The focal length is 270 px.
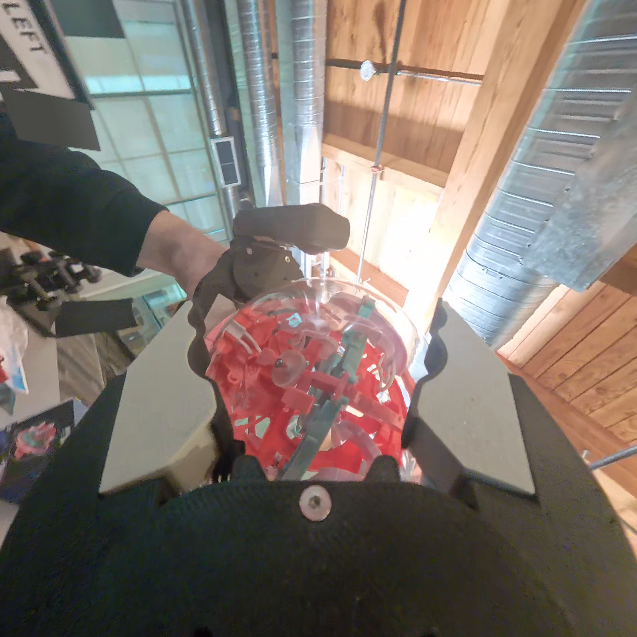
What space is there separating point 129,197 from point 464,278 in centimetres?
162.8

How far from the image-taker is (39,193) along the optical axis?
23.6cm

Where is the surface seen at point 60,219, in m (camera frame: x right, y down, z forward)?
(-0.236, -0.091, 0.244)

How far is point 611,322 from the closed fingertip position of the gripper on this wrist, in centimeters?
249.0

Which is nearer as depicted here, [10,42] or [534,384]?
[10,42]

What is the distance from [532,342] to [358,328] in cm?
269.6

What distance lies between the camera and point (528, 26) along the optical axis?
3.743ft

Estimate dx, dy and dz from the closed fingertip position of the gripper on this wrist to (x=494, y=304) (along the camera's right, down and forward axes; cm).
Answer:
(94.8, -5.9, 128.6)

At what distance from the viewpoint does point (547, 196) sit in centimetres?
108.0

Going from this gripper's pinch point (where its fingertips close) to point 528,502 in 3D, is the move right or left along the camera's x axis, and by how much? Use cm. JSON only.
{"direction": "right", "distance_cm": 4.2}

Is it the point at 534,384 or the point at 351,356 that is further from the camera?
the point at 534,384

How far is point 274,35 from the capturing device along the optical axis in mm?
2879

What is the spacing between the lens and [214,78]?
11.759ft

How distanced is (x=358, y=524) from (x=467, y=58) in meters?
2.69

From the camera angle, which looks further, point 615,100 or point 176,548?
point 615,100

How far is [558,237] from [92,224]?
58.80 inches

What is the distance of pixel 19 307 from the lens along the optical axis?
1.04m

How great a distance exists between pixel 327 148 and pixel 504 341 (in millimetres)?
2455

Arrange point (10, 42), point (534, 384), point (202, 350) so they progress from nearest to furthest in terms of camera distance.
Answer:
point (202, 350), point (10, 42), point (534, 384)

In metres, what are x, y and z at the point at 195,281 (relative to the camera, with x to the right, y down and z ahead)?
(-0.111, -0.034, 0.242)

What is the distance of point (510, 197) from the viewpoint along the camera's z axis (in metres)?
1.19

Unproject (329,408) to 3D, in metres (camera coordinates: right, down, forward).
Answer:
(0.005, 0.042, 0.124)

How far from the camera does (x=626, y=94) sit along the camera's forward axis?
0.83m

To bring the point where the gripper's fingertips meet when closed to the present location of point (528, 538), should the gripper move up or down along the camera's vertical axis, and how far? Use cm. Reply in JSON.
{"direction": "down", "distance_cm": 5.5}

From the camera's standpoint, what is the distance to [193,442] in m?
0.06

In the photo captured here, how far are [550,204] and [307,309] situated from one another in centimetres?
140.0

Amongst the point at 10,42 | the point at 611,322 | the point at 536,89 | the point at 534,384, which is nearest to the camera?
the point at 10,42
